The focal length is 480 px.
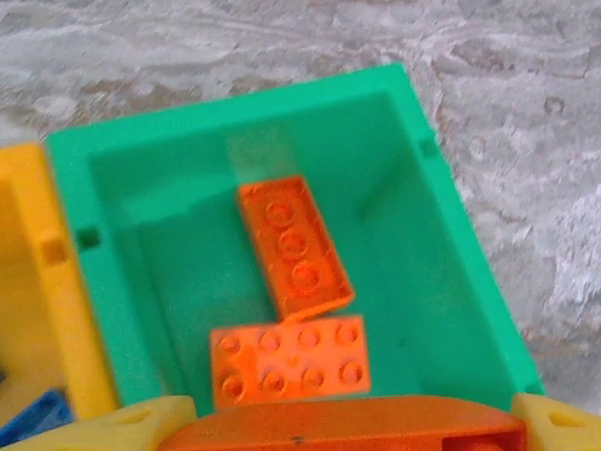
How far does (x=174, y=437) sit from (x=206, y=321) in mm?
129

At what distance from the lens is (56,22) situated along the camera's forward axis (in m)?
0.243

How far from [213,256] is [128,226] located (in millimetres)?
42

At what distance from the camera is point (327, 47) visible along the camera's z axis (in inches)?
10.29

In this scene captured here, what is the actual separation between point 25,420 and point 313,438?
143 millimetres

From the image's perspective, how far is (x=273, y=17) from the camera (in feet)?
0.857

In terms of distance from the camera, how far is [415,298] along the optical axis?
193 mm

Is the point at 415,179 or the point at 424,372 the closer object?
the point at 415,179

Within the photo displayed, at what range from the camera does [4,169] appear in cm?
14.2

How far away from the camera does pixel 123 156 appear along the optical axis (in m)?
0.152

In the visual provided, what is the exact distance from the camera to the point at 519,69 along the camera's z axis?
10.88 inches

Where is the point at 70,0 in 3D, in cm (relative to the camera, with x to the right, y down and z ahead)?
(-11.3, -11.1, 24.7)

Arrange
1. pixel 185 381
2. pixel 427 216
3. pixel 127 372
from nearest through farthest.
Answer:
pixel 127 372, pixel 427 216, pixel 185 381

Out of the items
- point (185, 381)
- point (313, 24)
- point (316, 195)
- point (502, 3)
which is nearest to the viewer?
point (185, 381)

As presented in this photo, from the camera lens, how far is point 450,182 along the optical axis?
0.161 m

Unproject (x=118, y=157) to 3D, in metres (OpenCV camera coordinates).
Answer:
(-0.056, -0.021, 0.152)

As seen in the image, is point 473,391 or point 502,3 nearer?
point 473,391

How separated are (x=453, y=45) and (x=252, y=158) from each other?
16.2 centimetres

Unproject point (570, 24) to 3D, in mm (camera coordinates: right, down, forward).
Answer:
(172, -128, 292)

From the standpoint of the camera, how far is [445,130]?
257mm

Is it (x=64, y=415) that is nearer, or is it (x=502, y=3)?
(x=64, y=415)

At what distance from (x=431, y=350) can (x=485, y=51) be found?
0.606ft
